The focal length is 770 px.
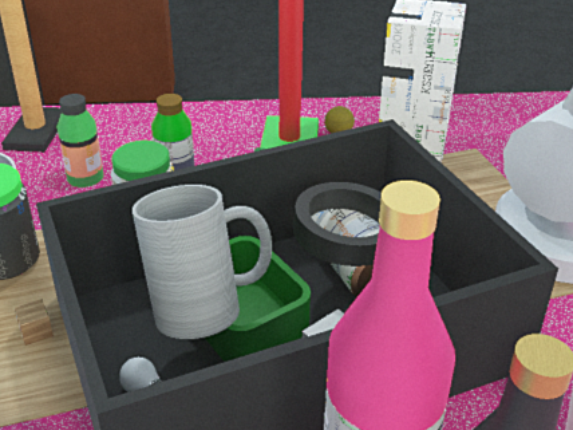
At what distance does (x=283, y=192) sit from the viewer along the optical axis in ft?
2.659

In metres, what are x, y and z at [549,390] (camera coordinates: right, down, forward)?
(0.136, 0.091, 0.414)

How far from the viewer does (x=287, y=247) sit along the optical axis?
0.841 m

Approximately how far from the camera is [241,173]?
77.3cm

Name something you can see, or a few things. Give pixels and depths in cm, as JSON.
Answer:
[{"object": "mug", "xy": [193, 259], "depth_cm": 61.6}]

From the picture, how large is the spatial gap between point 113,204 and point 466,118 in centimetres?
54.8

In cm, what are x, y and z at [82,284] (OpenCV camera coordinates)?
(-20.6, 7.1, 76.9)

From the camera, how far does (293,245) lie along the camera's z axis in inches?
33.17

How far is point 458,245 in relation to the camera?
0.754 meters

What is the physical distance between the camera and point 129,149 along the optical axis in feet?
2.537

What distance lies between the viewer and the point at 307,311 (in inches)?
28.26

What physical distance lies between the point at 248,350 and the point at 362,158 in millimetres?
255

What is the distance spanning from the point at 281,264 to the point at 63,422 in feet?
0.804

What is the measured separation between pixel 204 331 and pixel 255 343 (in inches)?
2.57

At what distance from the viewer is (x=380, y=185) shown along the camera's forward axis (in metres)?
0.865
